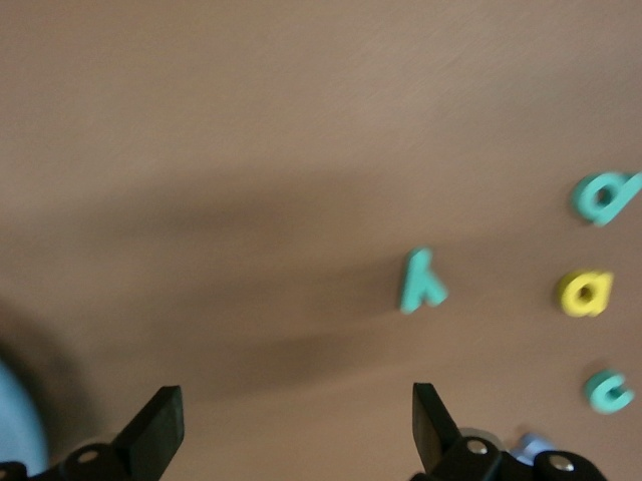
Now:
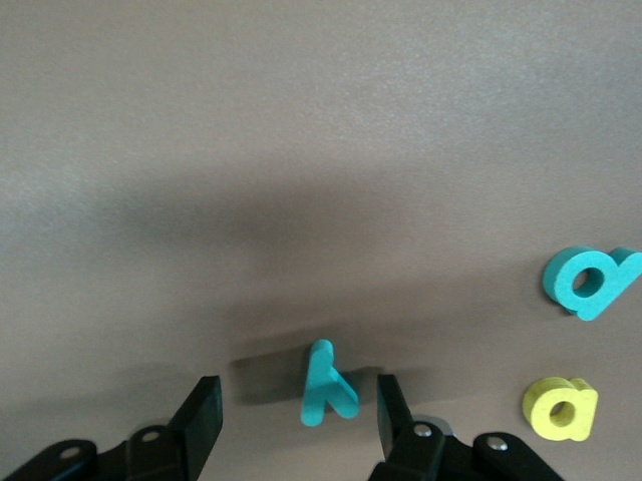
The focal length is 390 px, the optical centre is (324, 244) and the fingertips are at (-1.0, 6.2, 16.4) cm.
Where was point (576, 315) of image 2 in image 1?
[595, 222]
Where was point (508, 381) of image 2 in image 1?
[545, 275]
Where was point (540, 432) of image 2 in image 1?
[567, 311]
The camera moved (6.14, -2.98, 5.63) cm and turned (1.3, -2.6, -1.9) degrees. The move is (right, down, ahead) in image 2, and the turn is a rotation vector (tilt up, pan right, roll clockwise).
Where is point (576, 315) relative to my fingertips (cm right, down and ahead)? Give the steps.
In image 1: (595, 222)
Lens distortion: small
With the camera's turn undone = (595, 222) rotated by (-1.3, 2.6, 1.9) degrees = (622, 240)
Parallax in y = 240 - 315 = -75 px
Pixels from centre = 240 - 244 = -4 px
Depth = (focal length * move down - pixels from centre * move ahead) / parallax = (390 * (-2.98) - (-4) * 5.63) / (-75) = (-1162.2 - (-22.52)) / (-75) = -1139.68 / (-75) = 15.2 cm
Right of the camera = (x - centre x) * depth / focal length = (576 - 324) * 15.2 / 390 = 9.8 cm
Down from the camera = (y - centre y) * depth / focal length = (315 - 244) * 15.2 / 390 = 2.8 cm
Offset = (right, down, depth) - fingertips = (9.8, 2.8, 15.2) - (-1.0, 6.2, 16.4) = (10.8, -3.4, -1.2) cm
If I closed now, would that point be between the fingertips? no
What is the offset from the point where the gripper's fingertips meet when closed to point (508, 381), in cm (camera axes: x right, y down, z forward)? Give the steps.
In image 1: (545, 275)
Lens distortion: small
With the camera's turn undone = (545, 275) rotated by (-1.3, 2.6, 1.9) degrees = (568, 293)
Parallax in y = 293 - 381 = -88 px
Pixels from centre = 293 - 244 = 49 px
Depth = (focal length * move down - pixels from centre * move ahead) / parallax = (390 * (-2.98) - 49 * 5.63) / (-88) = (-1162.2 - 275.87) / (-88) = -1438.07 / (-88) = 16.3 cm
Right of the camera = (x - centre x) * depth / focal length = (508 - 324) * 16.3 / 390 = 7.7 cm
Down from the camera = (y - centre y) * depth / focal length = (381 - 244) * 16.3 / 390 = 5.7 cm
Offset = (right, down, depth) - fingertips = (7.7, 5.7, 16.3) - (-1.0, 6.2, 16.4) = (8.7, -0.5, -0.1) cm
If I closed now, would that point be between the fingertips? no
